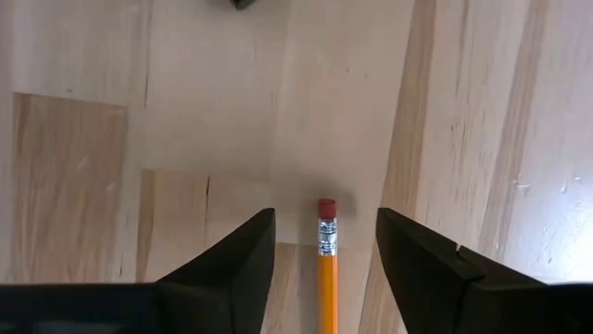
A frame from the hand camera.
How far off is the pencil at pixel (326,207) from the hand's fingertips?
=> 0.2 in
